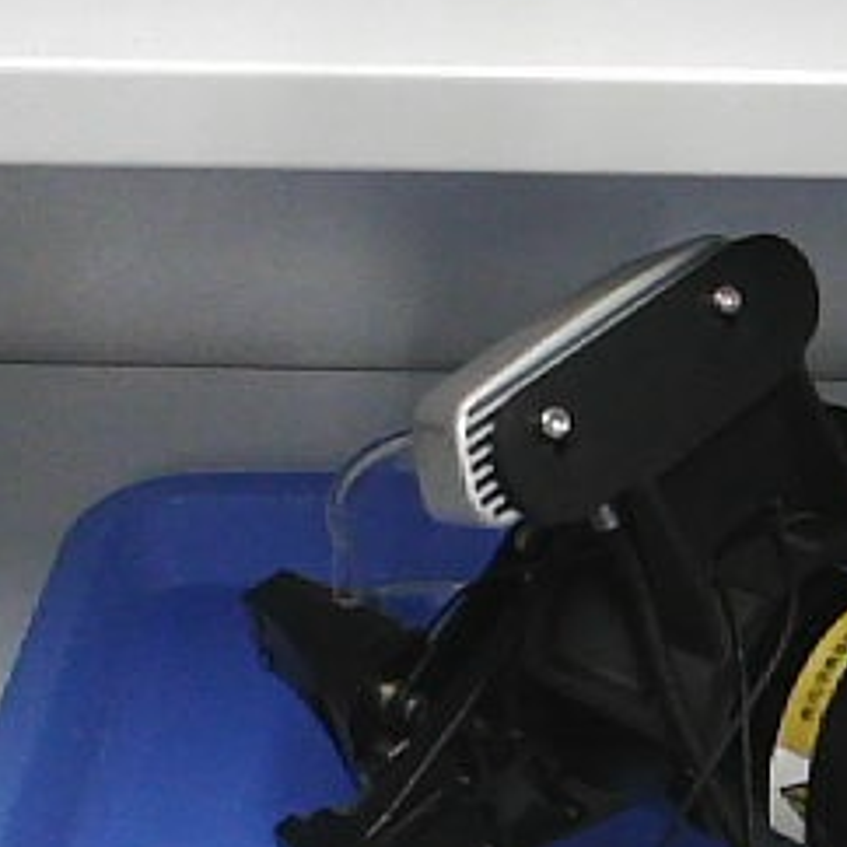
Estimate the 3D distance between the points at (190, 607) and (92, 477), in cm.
9.4
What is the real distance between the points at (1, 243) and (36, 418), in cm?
7.7
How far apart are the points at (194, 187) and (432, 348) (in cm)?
12.1
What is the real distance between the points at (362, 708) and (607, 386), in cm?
9.1
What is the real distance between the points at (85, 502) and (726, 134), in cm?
42.5
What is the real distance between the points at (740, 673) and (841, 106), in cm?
10.1
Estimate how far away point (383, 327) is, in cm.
73.1
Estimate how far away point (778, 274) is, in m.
0.322
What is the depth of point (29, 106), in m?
0.288
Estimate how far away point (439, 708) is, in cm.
33.7
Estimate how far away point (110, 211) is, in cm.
70.6
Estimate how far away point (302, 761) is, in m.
0.521
